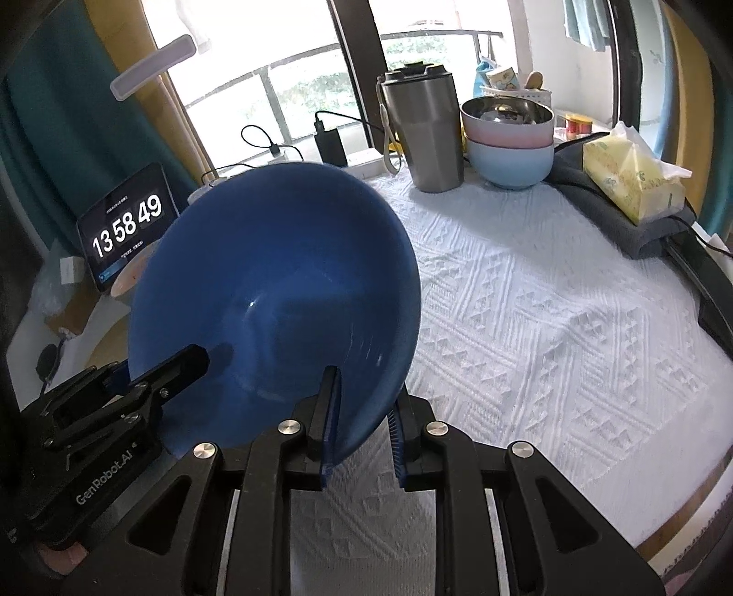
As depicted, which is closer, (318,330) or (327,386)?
(327,386)

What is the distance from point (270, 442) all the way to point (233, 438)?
78 mm

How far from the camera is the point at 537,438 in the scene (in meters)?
0.129

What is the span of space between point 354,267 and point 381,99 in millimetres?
262

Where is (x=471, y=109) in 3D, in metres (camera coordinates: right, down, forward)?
(0.138, -0.240, 0.280)

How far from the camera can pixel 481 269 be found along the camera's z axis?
0.232m

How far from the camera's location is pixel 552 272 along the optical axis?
0.206 meters

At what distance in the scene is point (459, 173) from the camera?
0.324 metres

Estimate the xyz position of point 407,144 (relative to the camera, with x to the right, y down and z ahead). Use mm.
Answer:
(55, -192, 311)

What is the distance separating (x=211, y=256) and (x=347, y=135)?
74.66 inches

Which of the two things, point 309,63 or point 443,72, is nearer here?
point 443,72

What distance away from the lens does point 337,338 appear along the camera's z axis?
0.162 meters

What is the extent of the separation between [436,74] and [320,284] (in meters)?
0.262

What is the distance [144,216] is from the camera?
1.320 ft

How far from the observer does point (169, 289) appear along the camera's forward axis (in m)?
0.149

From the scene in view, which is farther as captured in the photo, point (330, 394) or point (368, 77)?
point (368, 77)

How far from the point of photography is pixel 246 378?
0.527 ft
